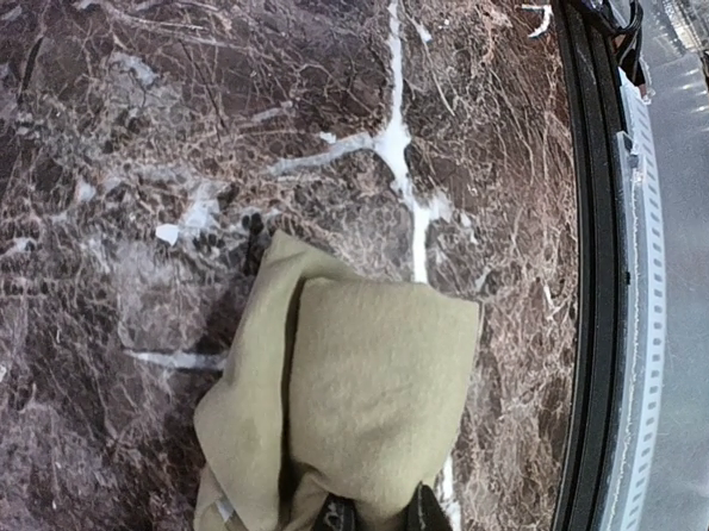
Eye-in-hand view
does the olive cloth near (337,398) fall within 0.06 metres of gripper tips
[a] Yes [b] No
[a]

